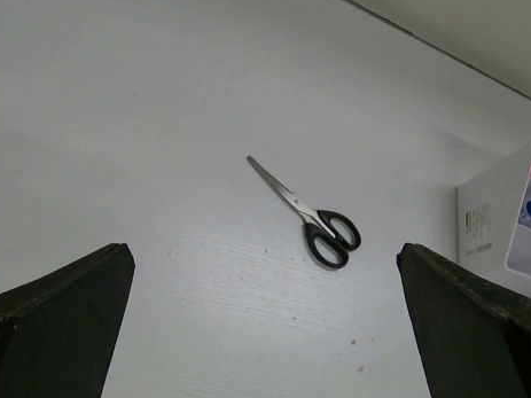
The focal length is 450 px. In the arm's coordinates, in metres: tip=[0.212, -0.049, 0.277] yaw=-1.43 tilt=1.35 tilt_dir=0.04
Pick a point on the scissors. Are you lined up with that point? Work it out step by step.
Scissors: pixel (317, 220)
Going straight down, the gripper lands at: (146, 351)
Offset right in the image ≈ 0.165 m
Offset up in the image ≈ 0.144 m
Image right, in the arm's axes = (cos(yaw), sin(yaw)) = (cos(-1.43), sin(-1.43)) = (0.140, -0.990)
Image up, in the arm's axes = (-sin(yaw), cos(yaw)) = (0.990, 0.140)
Move = offset right * image right + offset up * image up = 0.165 * (0.140, -0.990) + 0.144 * (0.990, 0.140) = (0.166, -0.143) m
Target = tip + move = (0.212, -0.049) + (0.166, -0.143) = (0.378, -0.192) m
Length of the move = sqrt(0.166^2 + (-0.143)^2) = 0.219 m
Lined up (within 0.02 m)? 0.219 >= 0.02, so no
